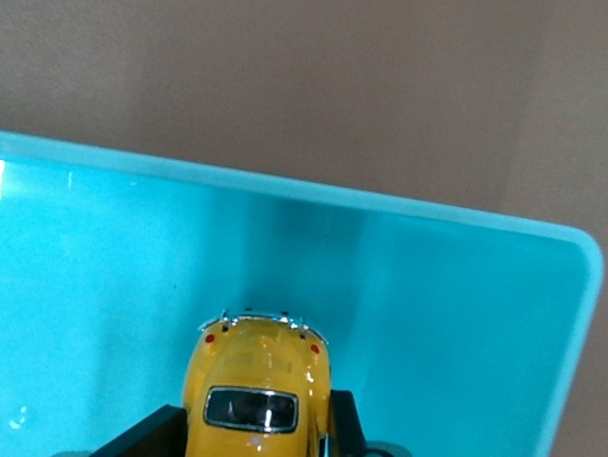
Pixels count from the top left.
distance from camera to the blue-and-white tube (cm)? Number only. not found
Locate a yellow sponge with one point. not in the image
What's the distance from my viewpoint to the car (cm)? Number only. 12.8
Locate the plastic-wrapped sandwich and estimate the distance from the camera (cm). not in this picture
